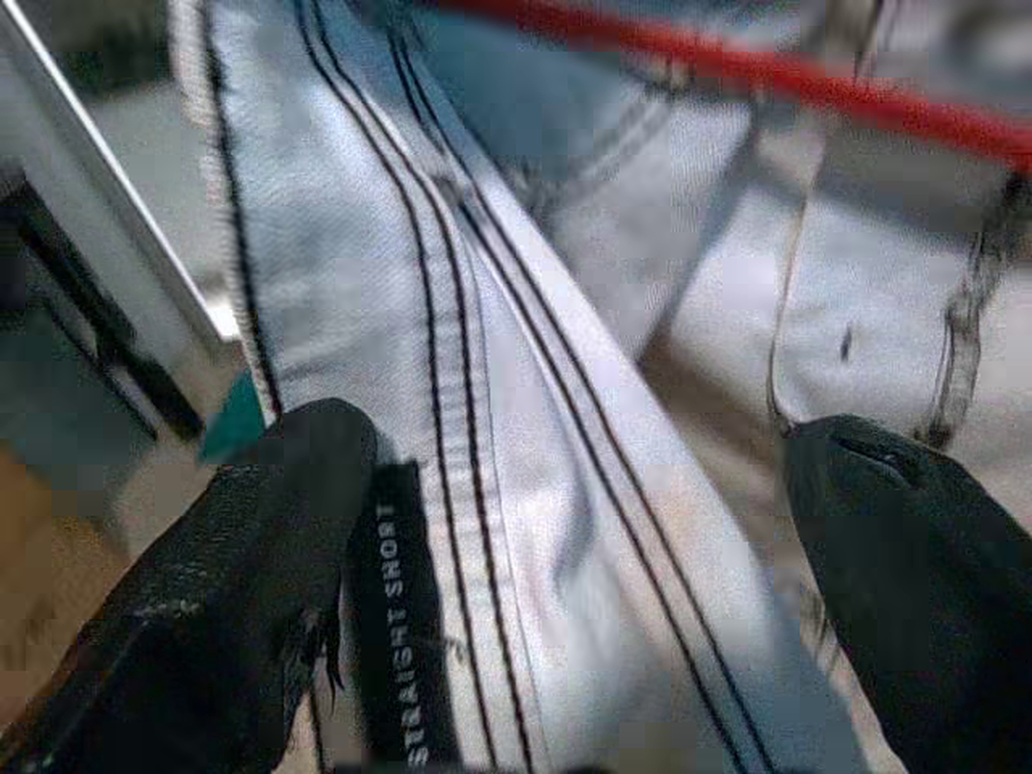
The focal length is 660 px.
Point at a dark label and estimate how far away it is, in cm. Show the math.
Location: (395, 608)
Opposite edges: (354, 622), (438, 611)
Size in the image = sqrt((438 - 354)^2 + (622 - 611)^2) = 85 px
Physical size ≈ 1.3 cm
Depth = focal length * physical size / size in the image = 660 * 1.3 / 85 = 10.1 cm
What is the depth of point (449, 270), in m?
0.11
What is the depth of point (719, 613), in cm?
10.1
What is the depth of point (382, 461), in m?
0.11
